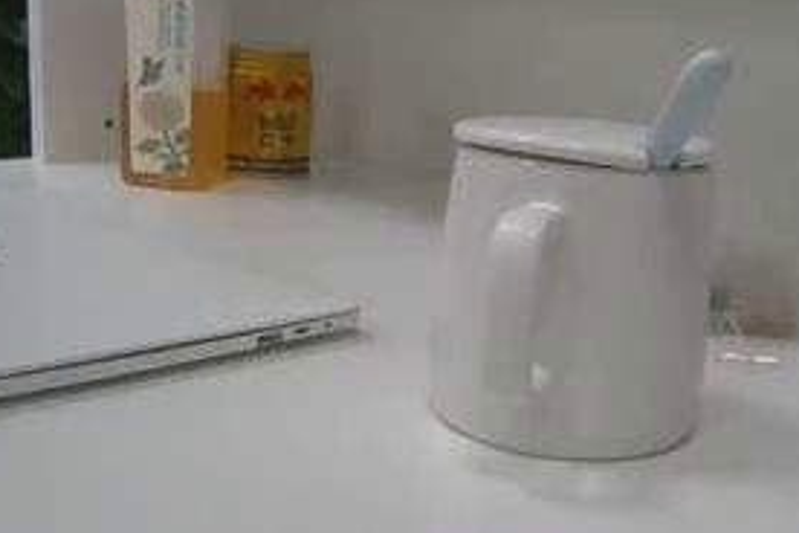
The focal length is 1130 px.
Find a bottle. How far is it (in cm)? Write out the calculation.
Position in the image: (175, 105)
Edges: (125, 18), (224, 18)
Size in the image = 224 - 125 = 99 px
Physical size: about 5.8 cm
Distance from the camera = focal length * physical size / size in the image = 1130 * 5.8 / 99 = 66.2 cm
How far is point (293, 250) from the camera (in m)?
0.572
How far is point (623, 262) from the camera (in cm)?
32.6
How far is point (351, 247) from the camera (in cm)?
59.2
